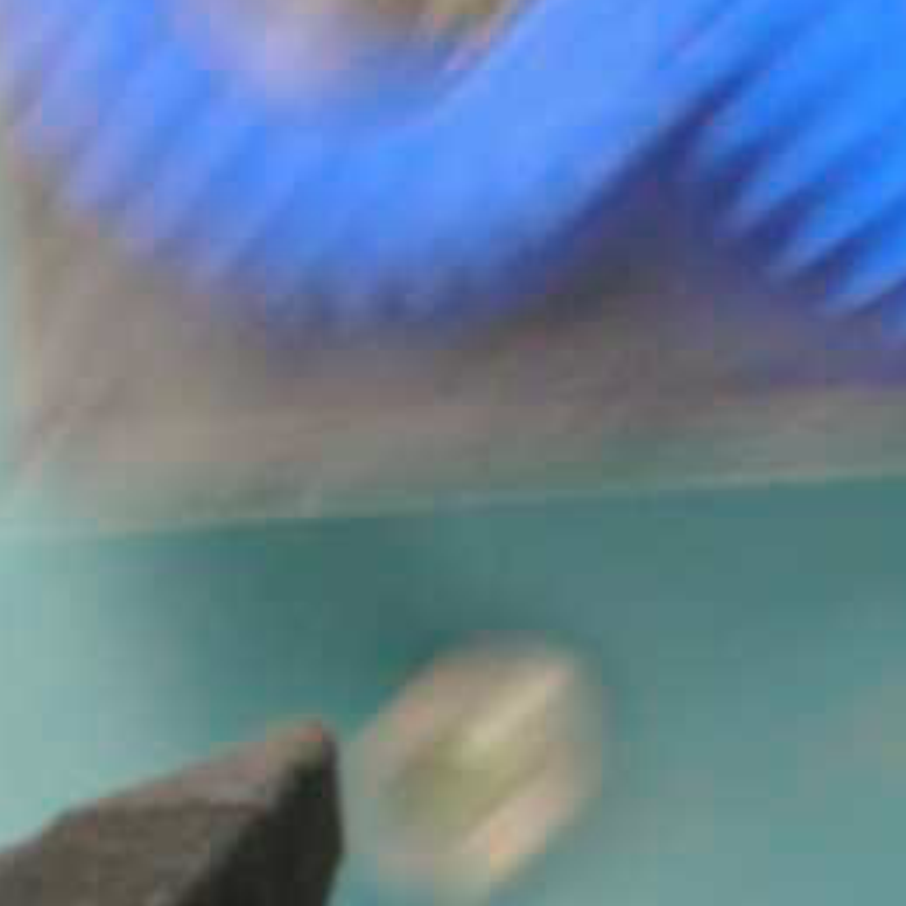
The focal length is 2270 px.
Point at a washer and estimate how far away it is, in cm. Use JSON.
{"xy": [473, 764], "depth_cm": 24.9}
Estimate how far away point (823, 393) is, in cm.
23.4
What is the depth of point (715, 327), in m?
0.227
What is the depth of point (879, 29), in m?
0.189
